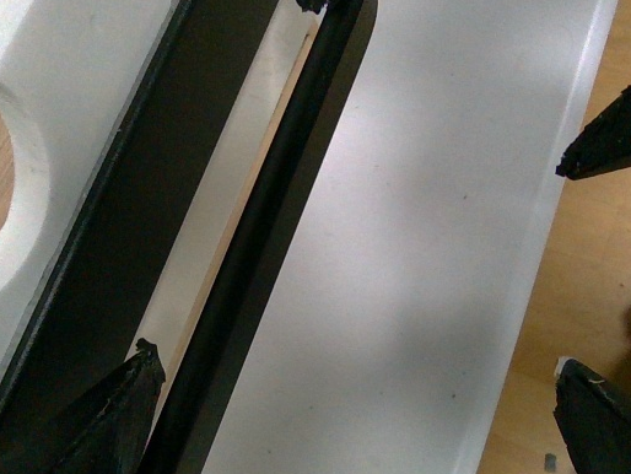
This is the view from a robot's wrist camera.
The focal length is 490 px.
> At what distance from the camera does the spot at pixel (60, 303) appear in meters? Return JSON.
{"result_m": 0.086}
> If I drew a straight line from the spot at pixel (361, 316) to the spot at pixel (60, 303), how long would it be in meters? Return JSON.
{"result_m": 0.166}
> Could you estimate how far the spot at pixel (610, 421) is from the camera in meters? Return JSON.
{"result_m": 0.082}
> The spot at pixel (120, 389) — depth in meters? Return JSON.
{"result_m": 0.084}
